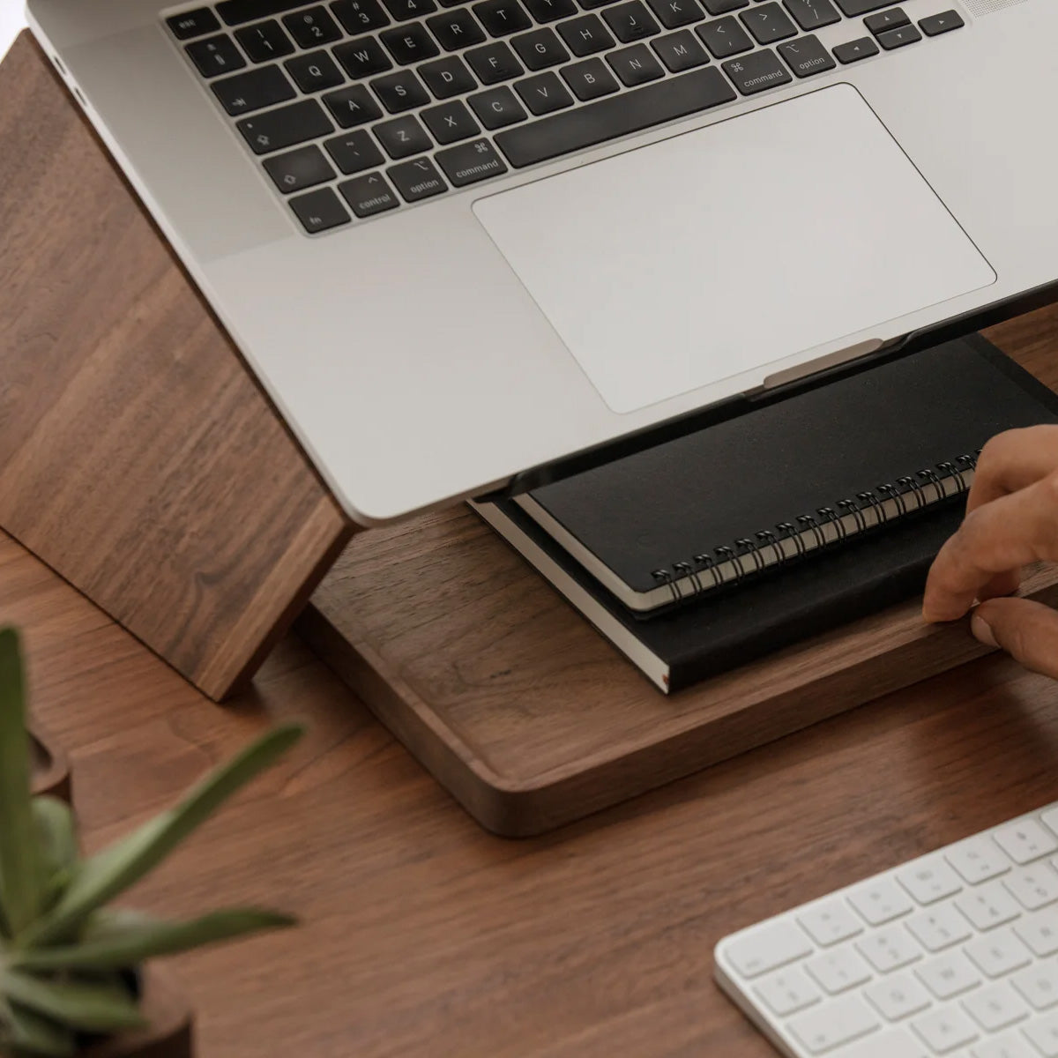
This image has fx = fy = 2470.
Could you tell me the width of the spiral wire binding? Use mm. Tell me briefly. The spiral wire binding: about 14 millimetres.
How long would the black keyboard key at pixel (614, 117) be if I held it up to a ruler? Use mm. Tell me briefly. Approximately 87 millimetres.
Which is closest to the camera between the green plant leaf at pixel (149, 940) and the black keyboard key at pixel (614, 117)? Tell me briefly. the green plant leaf
